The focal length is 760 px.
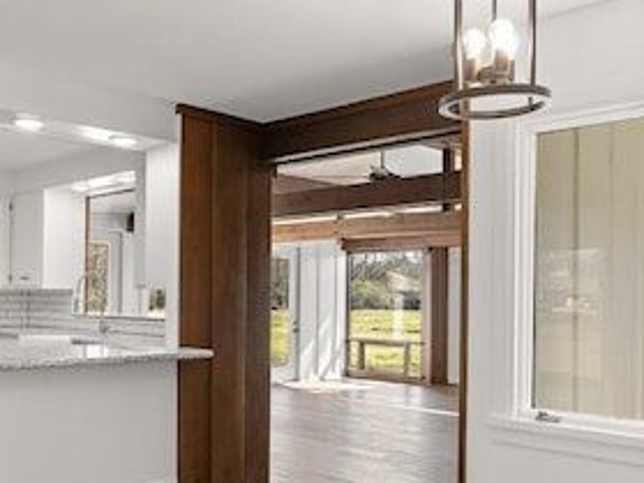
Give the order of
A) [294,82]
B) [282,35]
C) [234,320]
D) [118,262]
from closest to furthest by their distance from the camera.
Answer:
[282,35] → [294,82] → [234,320] → [118,262]

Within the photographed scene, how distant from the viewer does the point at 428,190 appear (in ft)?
25.4

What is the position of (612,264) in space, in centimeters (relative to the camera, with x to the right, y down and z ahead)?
(122, 11, 329)

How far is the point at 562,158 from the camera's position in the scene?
3.47 meters

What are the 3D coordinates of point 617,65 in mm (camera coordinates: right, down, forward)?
(1190, -698, 3238)

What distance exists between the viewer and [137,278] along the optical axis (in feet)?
16.7

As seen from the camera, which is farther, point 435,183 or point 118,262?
point 118,262

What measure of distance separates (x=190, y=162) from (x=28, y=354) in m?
1.58

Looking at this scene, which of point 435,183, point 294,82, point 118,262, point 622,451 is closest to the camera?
point 622,451

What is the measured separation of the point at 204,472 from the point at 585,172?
119 inches

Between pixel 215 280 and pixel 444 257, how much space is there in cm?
791

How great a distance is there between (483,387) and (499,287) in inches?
18.1

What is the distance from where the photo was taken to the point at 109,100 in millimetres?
4519

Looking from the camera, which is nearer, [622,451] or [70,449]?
[622,451]

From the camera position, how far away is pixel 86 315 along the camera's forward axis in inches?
248

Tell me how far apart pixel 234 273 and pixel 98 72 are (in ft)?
5.25

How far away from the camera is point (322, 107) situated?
4.86m

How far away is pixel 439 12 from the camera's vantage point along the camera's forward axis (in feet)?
11.0

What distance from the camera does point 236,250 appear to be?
16.8 ft

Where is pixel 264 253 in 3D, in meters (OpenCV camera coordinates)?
(-0.41, 0.09, 5.27)

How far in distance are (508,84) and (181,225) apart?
317cm

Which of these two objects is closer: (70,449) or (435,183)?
(70,449)

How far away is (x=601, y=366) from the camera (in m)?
3.28
